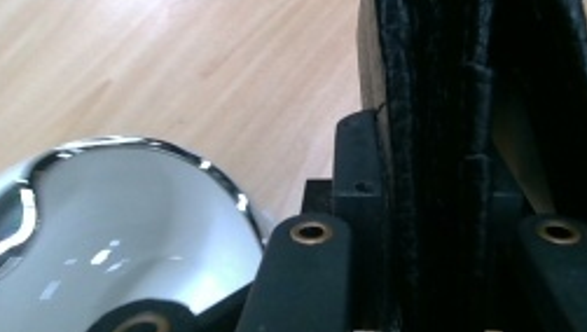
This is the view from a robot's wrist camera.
Prompt: The point at x=242, y=232 or the point at x=328, y=270, which one's closer? Answer in JSON.
Response: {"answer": "point at x=328, y=270"}

Prompt: The point at x=40, y=17 or the point at x=298, y=319, which one's closer? Answer in JSON.
Response: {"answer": "point at x=298, y=319"}

Prompt: The point at x=398, y=209 or the point at x=291, y=195, which one's closer? Answer in JSON.
Response: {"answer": "point at x=398, y=209"}

Prompt: Tell me how far it is between the point at x=475, y=143 and the point at x=328, y=270. Report lengths in cm. A rough figure will do. Answer in JSON.
Response: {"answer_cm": 3}

Prompt: Find the distance between the point at x=40, y=17 and the point at x=398, y=209. Report lengths in cm. A rough figure will do. Answer in JSON.
Response: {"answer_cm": 39}

Prompt: what is distance of the point at x=475, y=143 to the camera
Report lengths in cm. A rough figure will do. Answer in JSON.
Response: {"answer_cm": 7}

Prompt: How far is the point at x=298, y=319 away from the point at x=242, y=232 (cm)? A rough figure will do. Answer in JSON.
Response: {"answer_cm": 16}

